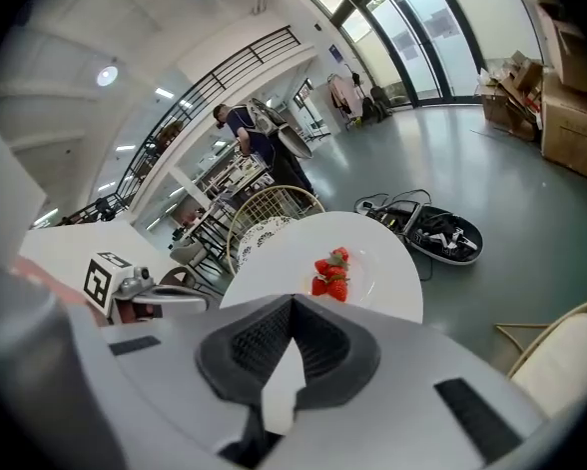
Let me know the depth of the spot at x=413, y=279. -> 180 millimeters
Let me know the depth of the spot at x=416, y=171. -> 1171 millimeters
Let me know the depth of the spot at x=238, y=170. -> 4142 millimeters
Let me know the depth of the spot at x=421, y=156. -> 1237 millimeters
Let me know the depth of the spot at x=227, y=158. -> 4243 millimeters
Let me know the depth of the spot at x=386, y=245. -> 245 millimeters
